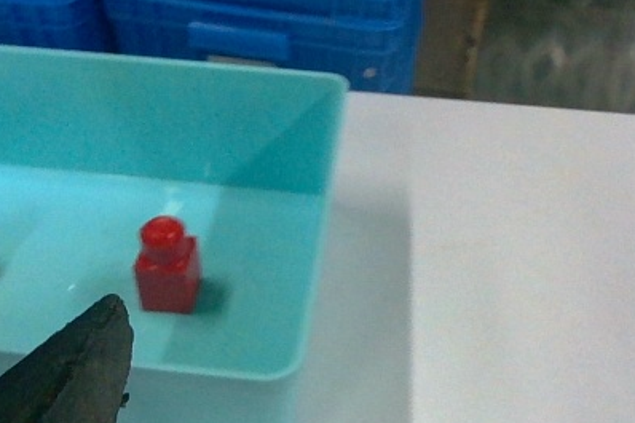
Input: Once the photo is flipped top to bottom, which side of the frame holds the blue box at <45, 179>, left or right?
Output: Left
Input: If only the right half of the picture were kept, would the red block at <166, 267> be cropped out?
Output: Yes
